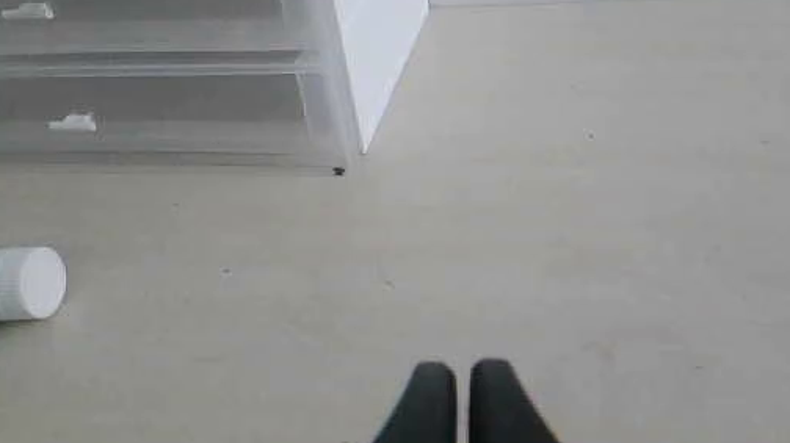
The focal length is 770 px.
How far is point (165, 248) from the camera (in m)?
0.429
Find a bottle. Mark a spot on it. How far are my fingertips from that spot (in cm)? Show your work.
Where the fingertips would meet: at (462, 412), depth ≈ 12.0 cm
Bottle: at (16, 284), depth ≈ 37.3 cm
Ahead = object depth − fingertip depth = 37.3 − 12.0 = 25.3 cm
Right of the fingertips ≈ -21.4 cm
Down from the fingertips ≈ 0.5 cm
Straight-line distance = √(ahead² + right² + down²) = √(25.3² + (-21.4)² + 0.5²) = 33.1 cm
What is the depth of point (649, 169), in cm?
44.4
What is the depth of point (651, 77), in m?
0.529
